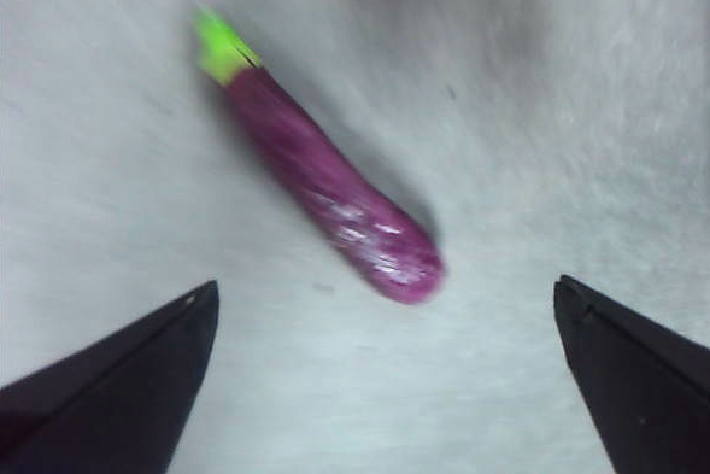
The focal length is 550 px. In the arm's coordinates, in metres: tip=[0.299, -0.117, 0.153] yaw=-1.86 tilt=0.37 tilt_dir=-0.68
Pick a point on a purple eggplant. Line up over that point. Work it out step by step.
Purple eggplant: pixel (381, 239)
Going straight down, the gripper lands at: (352, 242)
Gap right in the picture ≈ 0.013 m
Gap up in the picture ≈ 0.002 m
Picture right, in the arm's axes = (cos(yaw), sin(yaw)) = (cos(-1.86), sin(-1.86)) = (-0.285, -0.958)
Picture up, in the arm's axes = (-sin(yaw), cos(yaw)) = (0.958, -0.285)
Move = gap right × picture right + gap up × picture up = 0.013 × (-0.285, -0.958) + 0.002 × (0.958, -0.285) = (-0.002, -0.013) m
Target = tip + move = (0.299, -0.117) + (-0.002, -0.013) = (0.297, -0.130) m
Length of the move = √((-0.002)² + (-0.013)²) = 0.013 m
Lined up already (within 0.02 m)? 0.013 < 0.02, so yes
